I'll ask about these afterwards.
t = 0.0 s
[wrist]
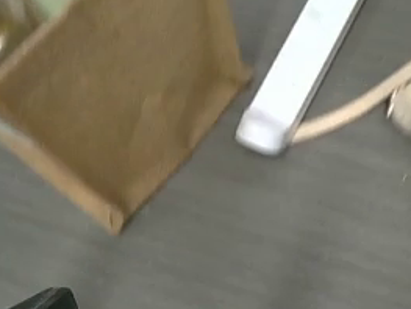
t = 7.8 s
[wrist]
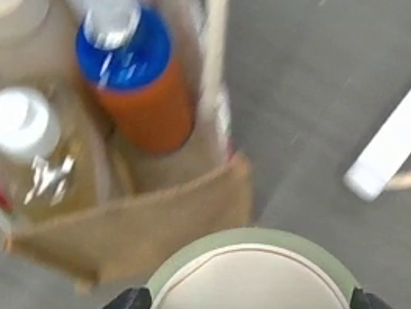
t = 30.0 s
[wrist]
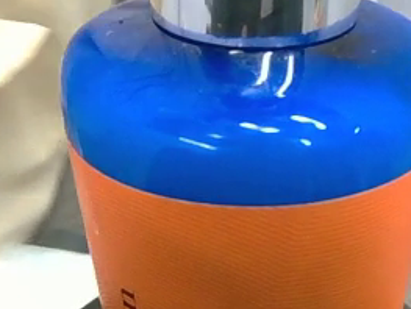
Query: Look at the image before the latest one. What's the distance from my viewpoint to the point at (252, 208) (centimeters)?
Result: 46.8
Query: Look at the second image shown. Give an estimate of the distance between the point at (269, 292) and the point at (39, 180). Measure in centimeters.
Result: 22.2
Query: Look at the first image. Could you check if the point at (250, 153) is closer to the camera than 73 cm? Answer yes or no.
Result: Yes.
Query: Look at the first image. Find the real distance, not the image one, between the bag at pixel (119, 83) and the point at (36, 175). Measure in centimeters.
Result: 13.7
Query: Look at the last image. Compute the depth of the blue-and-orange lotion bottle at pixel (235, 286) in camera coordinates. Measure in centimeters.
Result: 7.9
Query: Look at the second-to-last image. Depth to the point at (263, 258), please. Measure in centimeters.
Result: 13.0
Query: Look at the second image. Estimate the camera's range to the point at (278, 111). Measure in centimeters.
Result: 49.1
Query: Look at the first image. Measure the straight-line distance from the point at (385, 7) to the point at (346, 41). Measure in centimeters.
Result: 3.6
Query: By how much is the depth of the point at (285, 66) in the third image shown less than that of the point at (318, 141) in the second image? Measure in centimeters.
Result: 40.5
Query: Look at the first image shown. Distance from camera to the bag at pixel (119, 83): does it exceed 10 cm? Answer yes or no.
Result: Yes.
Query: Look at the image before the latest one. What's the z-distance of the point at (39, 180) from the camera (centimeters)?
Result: 32.6
